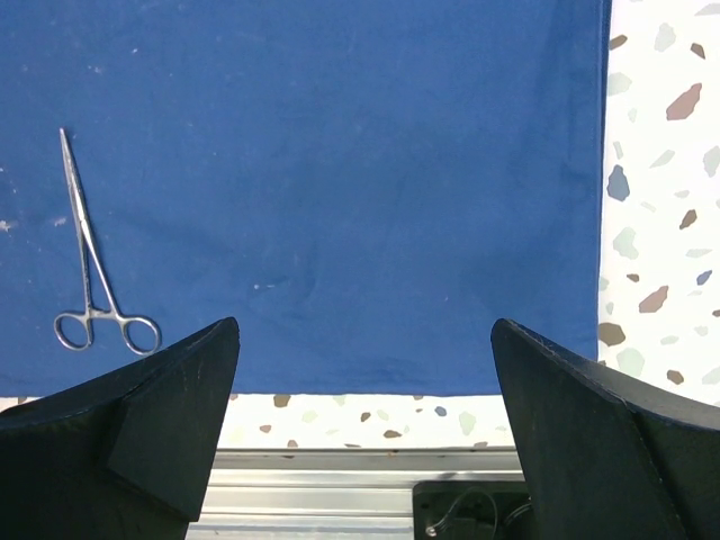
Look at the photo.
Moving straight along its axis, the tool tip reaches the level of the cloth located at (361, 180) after 13.5 centimetres.
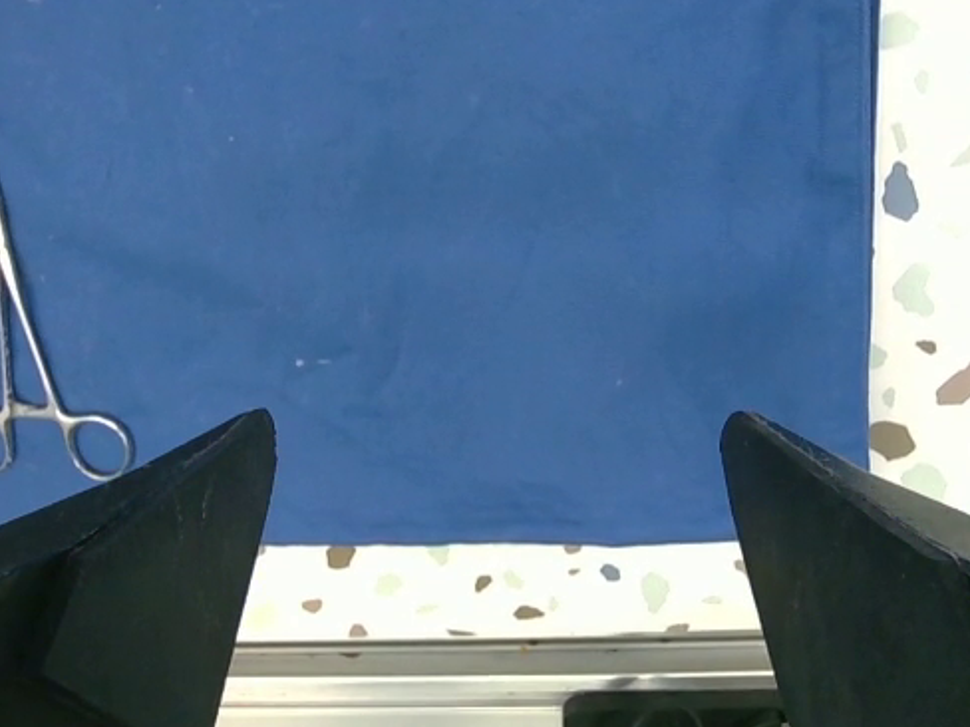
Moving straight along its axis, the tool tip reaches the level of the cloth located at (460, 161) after 14.8 centimetres.
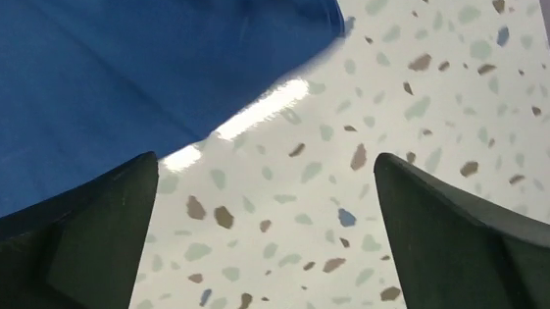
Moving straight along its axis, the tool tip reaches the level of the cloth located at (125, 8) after 11.9 centimetres.
